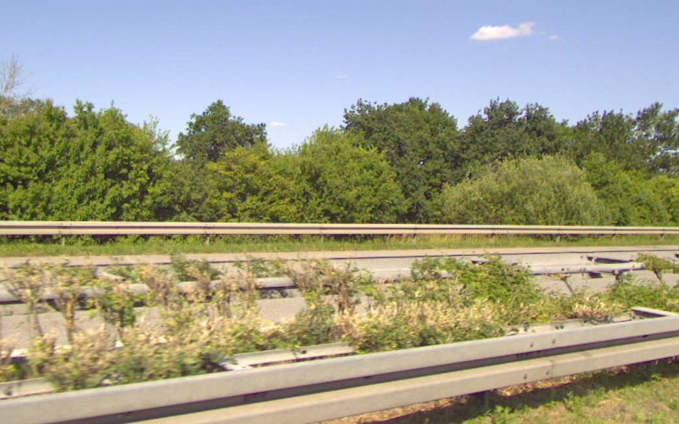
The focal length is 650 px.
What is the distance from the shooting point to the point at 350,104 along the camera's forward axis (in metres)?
49.1

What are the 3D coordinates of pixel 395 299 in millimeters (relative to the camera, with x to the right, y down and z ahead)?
(388, 623, 4902)

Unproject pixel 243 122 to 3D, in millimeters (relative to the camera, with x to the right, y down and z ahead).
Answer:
(-7977, -7155, 52758)

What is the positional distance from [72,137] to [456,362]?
53.8 ft

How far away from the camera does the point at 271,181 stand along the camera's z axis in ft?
74.1

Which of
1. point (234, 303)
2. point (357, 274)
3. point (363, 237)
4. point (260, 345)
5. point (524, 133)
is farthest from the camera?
point (524, 133)

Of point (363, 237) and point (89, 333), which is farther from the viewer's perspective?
point (363, 237)

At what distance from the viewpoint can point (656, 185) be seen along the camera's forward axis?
143ft

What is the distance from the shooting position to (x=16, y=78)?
28.3 m

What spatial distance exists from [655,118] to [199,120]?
41587mm

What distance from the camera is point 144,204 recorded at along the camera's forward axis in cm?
1985

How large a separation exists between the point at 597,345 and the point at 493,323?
32.8 inches

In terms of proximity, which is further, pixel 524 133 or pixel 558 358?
pixel 524 133

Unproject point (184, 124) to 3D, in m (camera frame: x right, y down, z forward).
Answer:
(-13.75, -7.47, 55.69)

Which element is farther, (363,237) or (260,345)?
(363,237)

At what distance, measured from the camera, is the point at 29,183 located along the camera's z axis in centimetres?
1625

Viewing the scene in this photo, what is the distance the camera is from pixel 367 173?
2500cm

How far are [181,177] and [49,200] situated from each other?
432 centimetres

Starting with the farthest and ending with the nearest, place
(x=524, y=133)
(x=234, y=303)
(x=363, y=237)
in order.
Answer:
(x=524, y=133), (x=363, y=237), (x=234, y=303)

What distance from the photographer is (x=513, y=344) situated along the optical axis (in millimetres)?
4031

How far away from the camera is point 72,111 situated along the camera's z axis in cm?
1866

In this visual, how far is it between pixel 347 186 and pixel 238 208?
4.56m

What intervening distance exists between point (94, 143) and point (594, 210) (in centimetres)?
2616
